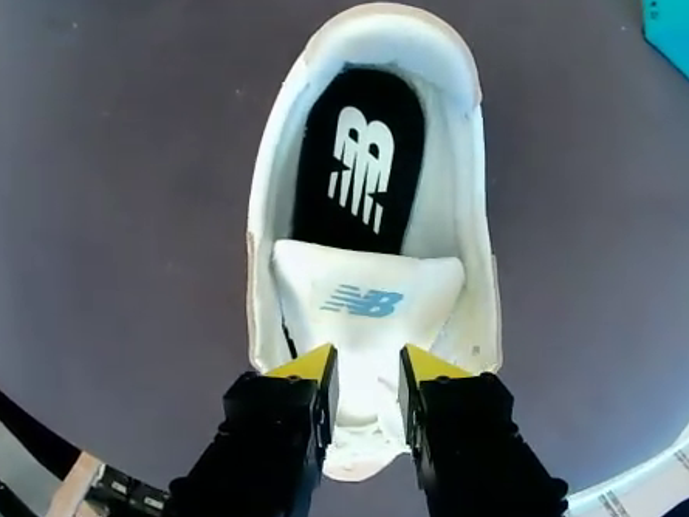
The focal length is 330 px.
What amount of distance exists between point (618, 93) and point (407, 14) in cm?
23.7

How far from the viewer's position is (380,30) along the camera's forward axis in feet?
0.218

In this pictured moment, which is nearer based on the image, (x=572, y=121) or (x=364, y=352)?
(x=364, y=352)

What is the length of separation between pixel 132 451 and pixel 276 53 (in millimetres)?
460

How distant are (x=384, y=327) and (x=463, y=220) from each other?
0.163ft

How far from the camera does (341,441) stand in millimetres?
157

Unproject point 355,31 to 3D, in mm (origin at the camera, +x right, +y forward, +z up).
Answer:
(2, 68, 57)

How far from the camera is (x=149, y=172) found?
189 mm

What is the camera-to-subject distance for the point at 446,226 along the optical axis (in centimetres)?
13.1

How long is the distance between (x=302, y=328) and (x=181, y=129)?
152mm

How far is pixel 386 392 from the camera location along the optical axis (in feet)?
0.455

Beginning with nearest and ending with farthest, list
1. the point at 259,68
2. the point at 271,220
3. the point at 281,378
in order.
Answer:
1. the point at 281,378
2. the point at 271,220
3. the point at 259,68

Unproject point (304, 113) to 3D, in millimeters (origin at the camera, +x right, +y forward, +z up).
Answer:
(-15, 105, 50)

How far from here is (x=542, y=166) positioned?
188 millimetres

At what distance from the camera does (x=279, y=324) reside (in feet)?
0.415

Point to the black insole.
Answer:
(356, 169)

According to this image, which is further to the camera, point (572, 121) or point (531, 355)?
point (531, 355)

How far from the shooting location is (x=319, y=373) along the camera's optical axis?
3.58 inches
